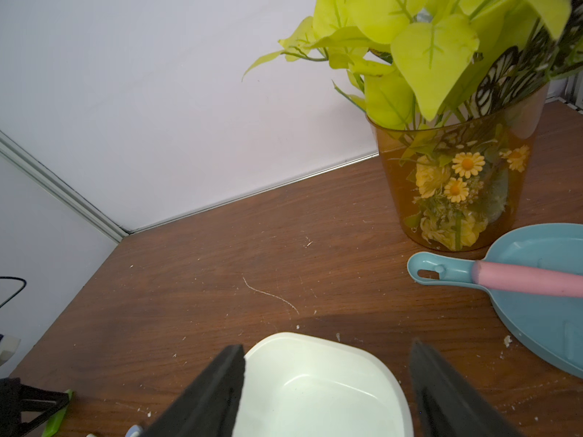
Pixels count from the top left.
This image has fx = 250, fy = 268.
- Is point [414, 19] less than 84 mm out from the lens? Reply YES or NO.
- NO
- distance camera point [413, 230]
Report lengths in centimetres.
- 31.2 cm
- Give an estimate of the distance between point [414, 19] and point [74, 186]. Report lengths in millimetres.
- 919 mm
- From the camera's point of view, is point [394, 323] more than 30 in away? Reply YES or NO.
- NO
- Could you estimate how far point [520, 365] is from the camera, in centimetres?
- 19.1 cm
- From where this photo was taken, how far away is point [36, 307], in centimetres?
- 67.6 cm
